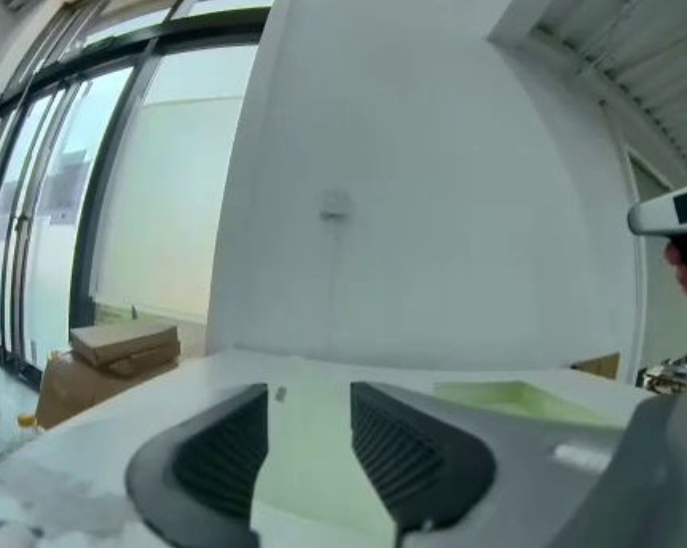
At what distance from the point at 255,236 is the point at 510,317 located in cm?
96.1

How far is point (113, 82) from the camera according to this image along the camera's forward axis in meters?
0.96

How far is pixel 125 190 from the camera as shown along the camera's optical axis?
0.98 m

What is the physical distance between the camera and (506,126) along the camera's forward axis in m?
0.88

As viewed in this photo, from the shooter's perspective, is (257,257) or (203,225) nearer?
(257,257)

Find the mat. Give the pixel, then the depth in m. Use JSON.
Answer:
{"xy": [314, 430], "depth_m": 0.351}

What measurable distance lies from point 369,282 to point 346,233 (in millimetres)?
174

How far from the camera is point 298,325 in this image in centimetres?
73.3

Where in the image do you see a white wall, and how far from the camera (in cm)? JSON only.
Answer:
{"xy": [427, 166], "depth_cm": 81.7}

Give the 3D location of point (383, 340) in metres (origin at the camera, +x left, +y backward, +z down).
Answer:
(-0.129, -0.761, 0.212)

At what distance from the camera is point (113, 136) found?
2.977 feet

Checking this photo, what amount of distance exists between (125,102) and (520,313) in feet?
7.76

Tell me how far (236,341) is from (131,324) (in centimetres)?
34.0

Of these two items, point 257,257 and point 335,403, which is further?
point 257,257

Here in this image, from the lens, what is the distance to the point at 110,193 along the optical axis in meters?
0.96

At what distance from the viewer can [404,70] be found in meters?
0.83

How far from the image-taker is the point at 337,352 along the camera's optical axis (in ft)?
2.44

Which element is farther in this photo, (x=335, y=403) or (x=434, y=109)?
(x=434, y=109)

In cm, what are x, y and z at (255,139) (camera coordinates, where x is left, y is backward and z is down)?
(29.9, -73.4, -47.9)
